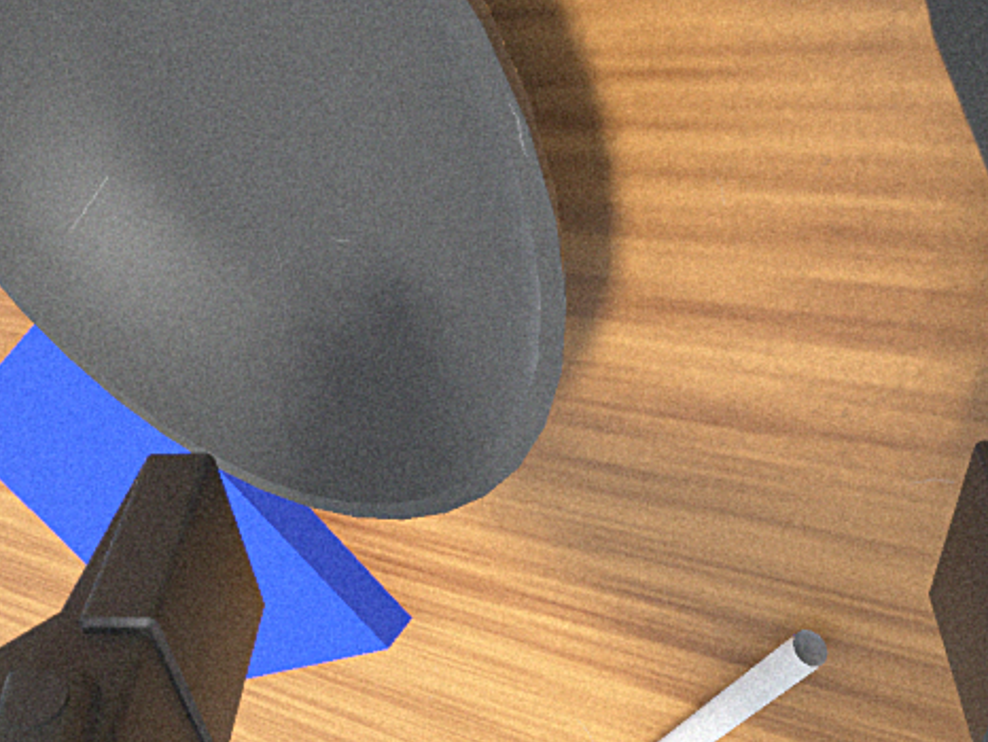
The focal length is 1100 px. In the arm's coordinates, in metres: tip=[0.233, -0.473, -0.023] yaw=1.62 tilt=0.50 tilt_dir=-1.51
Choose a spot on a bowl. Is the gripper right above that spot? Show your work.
Bowl: at (247, 172)
Spot straight below the gripper: (731, 327)
Error right in the image: about -0.074 m
Error up in the image: about 0.005 m
Image right, in the arm's axes = (cos(yaw), sin(yaw)) = (cos(1.62), sin(1.62)) = (-0.049, 0.999)
Image up, in the arm's axes = (-sin(yaw), cos(yaw)) = (-0.999, -0.049)
Move = error right * image right + error up * image up = -0.074 * (-0.049, 0.999) + 0.005 * (-0.999, -0.049) = (-0.001, -0.074) m
New position = tip + move = (0.233, -0.473) + (-0.001, -0.074) = (0.232, -0.547) m
Distance to move = sqrt((-0.001)^2 + (-0.074)^2) = 0.074 m
Lined up (within 0.02 m)? 0.074 >= 0.02, so no
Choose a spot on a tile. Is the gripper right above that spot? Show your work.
Tile: at (94, 465)
Spot straight below the gripper: (731, 327)
Error right in the image: about -0.138 m
Error up in the image: about -0.081 m
Image right, in the arm's axes = (cos(yaw), sin(yaw)) = (cos(1.62), sin(1.62)) = (-0.049, 0.999)
Image up, in the arm's axes = (-sin(yaw), cos(yaw)) = (-0.999, -0.049)
Move = error right * image right + error up * image up = -0.138 * (-0.049, 0.999) + (-0.081) * (-0.999, -0.049) = (0.088, -0.134) m
New position = tip + move = (0.233, -0.473) + (0.088, -0.134) = (0.321, -0.607) m
Distance to move = sqrt(0.088^2 + (-0.134)^2) = 0.160 m
Lined up (within 0.02 m)? 0.160 >= 0.02, so no
